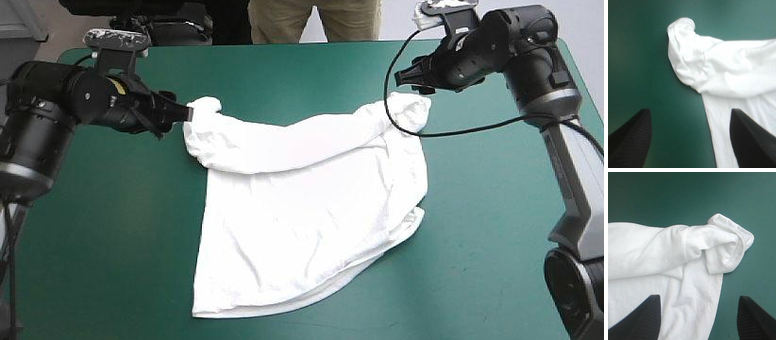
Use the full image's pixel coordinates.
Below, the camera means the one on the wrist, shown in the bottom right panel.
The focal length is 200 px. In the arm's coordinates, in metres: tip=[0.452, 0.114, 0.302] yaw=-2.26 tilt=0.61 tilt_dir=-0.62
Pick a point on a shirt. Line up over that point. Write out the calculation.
Shirt: pixel (622, 291)
Spot straight below the gripper: (702, 307)
Error right in the image: about -0.142 m
Error up in the image: about 0.027 m
Image right, in the arm's axes = (cos(yaw), sin(yaw)) = (cos(-2.26), sin(-2.26)) = (-0.636, -0.772)
Image up, in the arm's axes = (-sin(yaw), cos(yaw)) = (0.772, -0.636)
Move = error right * image right + error up * image up = -0.142 * (-0.636, -0.772) + 0.027 * (0.772, -0.636) = (0.111, 0.092) m
Goal = tip + move = (0.452, 0.114) + (0.111, 0.092) = (0.563, 0.206) m
Length of the move = sqrt(0.111^2 + 0.092^2) = 0.144 m
Already lined up (within 0.02 m)? 0.144 >= 0.02, so no
